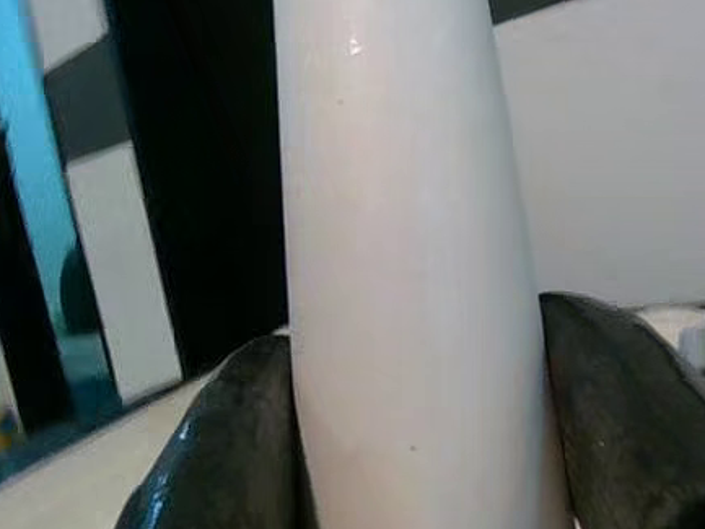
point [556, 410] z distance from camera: 3.1 in
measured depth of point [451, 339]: 2.9 in
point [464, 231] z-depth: 3.0 in
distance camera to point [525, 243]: 3.3 in
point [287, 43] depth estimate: 3.4 in
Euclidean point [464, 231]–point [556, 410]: 1.0 in
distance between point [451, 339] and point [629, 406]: 0.8 in
